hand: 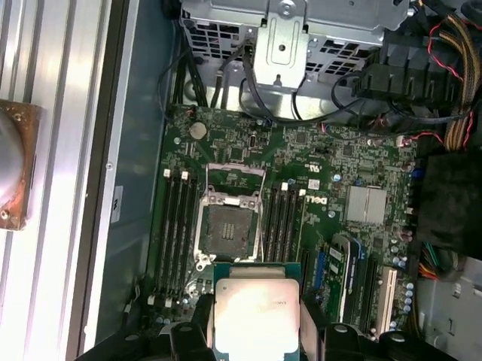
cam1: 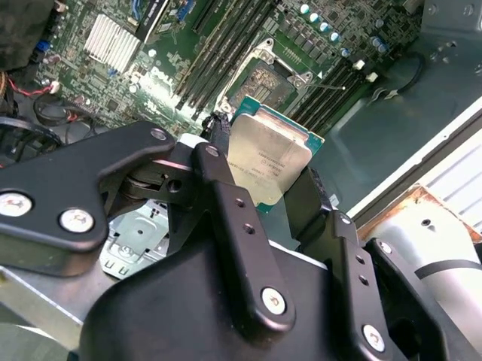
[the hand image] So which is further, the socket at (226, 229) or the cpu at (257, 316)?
the socket

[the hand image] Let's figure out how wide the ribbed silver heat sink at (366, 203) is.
About 4.6 centimeters.

